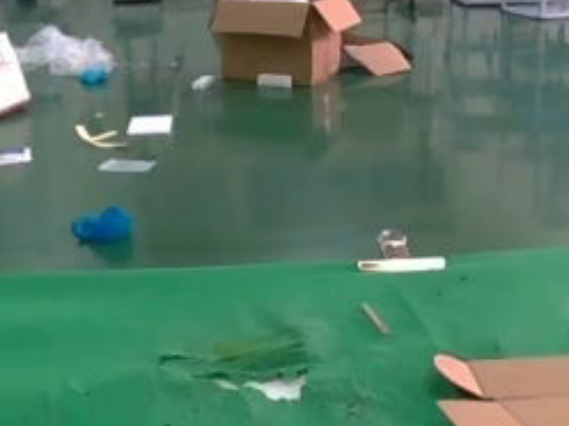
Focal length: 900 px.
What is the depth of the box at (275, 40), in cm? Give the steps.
True span ≈ 54.7 cm
Edge pixels: (221, 40), (340, 40)
Span in pixels = 340 - 221 = 119 px
Distance = focal length × true span / span in pixels = 900 × 54.7 / 119 = 413.7 cm
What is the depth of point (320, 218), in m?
2.805
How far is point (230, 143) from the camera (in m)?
3.432
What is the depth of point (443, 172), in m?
3.100
